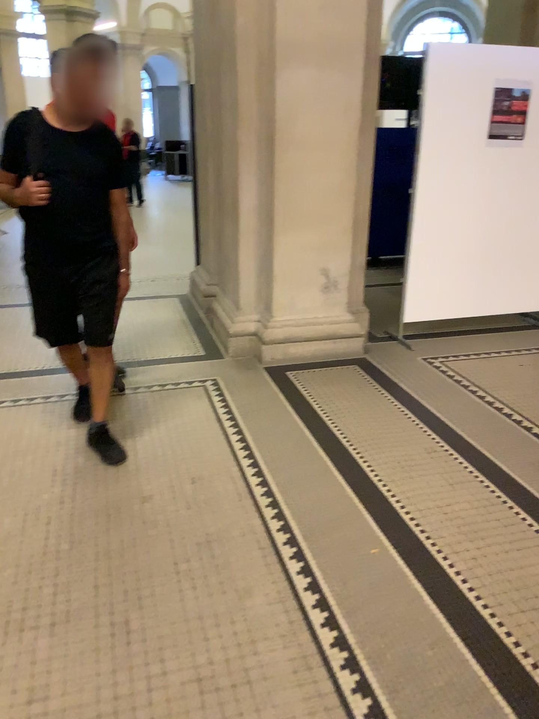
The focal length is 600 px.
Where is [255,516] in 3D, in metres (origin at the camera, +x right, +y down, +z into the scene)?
(-0.05, 0.65, 2.33)

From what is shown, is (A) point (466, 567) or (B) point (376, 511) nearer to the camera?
(A) point (466, 567)

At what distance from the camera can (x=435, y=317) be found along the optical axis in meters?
4.34

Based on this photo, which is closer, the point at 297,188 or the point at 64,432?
the point at 64,432

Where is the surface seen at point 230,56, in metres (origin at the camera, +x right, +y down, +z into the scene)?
(-0.24, -1.87, 3.79)

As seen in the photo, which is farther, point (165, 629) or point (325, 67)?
point (325, 67)

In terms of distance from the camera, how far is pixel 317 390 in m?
3.45

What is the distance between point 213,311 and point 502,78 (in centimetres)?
246

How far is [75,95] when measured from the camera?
2.36 meters

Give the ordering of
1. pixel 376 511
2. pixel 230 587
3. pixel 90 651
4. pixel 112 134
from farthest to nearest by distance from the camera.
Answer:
pixel 112 134
pixel 376 511
pixel 230 587
pixel 90 651

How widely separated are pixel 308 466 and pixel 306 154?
1.92 m

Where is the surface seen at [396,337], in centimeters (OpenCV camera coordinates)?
(93, -11, 436)

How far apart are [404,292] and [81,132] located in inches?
99.4

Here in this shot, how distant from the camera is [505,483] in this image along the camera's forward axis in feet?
8.38

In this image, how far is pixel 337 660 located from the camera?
5.53 ft

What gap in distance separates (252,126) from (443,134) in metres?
1.29

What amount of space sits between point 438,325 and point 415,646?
316 cm

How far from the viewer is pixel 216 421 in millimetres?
3098

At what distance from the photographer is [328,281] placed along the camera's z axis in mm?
3965

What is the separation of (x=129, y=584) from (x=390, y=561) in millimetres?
894

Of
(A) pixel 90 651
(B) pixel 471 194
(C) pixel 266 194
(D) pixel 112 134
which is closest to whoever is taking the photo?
(A) pixel 90 651

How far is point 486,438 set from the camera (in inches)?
116

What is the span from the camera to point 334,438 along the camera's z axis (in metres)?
2.92
